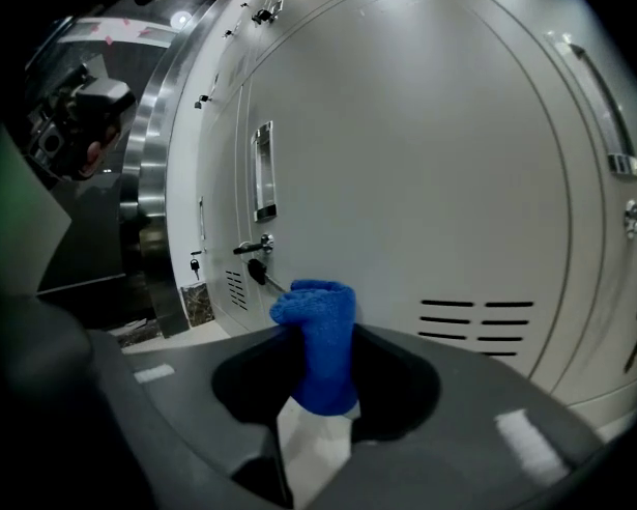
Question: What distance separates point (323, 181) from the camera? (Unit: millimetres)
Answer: 104 mm

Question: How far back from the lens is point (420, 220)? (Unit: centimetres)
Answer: 7.1 cm

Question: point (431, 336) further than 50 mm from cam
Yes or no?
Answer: yes

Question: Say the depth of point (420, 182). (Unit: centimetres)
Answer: 6.7 cm

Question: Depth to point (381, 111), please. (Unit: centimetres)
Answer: 6.9 cm

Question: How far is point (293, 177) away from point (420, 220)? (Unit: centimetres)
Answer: 10.0 cm

